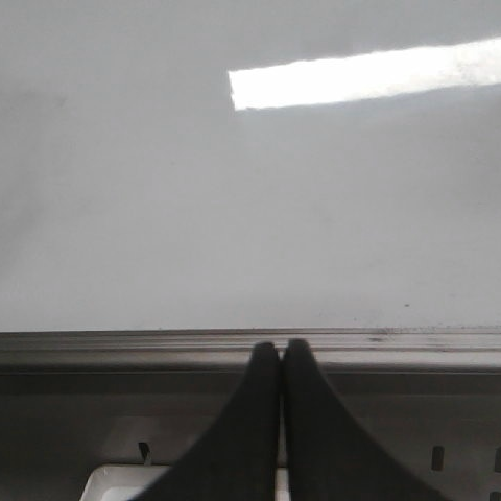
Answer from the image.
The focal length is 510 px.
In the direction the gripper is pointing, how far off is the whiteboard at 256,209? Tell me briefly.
16.1 centimetres more.

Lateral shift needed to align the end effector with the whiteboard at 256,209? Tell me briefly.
Just about 1.2 centimetres to the left.

